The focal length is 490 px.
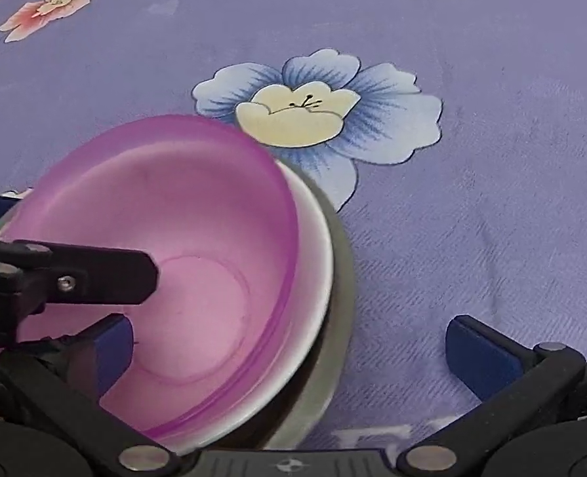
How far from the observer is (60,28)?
419mm

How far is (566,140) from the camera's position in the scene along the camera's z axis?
0.637ft

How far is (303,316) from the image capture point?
105mm

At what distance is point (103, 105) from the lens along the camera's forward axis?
0.29 m

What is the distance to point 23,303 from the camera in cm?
10.0

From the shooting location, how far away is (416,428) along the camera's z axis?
0.436 feet

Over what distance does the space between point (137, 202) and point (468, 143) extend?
0.465 feet

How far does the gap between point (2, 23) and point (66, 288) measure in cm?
56.9

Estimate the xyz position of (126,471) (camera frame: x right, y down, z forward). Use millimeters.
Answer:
(-21, 30, 55)

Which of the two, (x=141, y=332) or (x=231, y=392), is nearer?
(x=231, y=392)

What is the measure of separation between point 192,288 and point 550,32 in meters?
0.26

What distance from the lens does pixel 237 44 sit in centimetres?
30.5

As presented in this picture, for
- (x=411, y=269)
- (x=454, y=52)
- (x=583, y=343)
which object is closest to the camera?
(x=583, y=343)

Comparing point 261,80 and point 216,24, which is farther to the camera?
point 216,24

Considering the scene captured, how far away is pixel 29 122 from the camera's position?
0.30 metres

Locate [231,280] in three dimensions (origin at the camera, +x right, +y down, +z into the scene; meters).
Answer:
(-0.019, 0.013, 0.150)

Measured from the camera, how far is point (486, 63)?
24.1 centimetres

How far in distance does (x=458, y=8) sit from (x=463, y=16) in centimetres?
1.2

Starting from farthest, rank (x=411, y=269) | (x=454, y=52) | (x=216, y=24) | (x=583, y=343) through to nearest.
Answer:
(x=216, y=24)
(x=454, y=52)
(x=411, y=269)
(x=583, y=343)

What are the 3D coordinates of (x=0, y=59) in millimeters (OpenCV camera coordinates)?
(-296, -174, 404)

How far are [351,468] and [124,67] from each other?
329mm

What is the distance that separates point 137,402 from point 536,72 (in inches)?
9.58
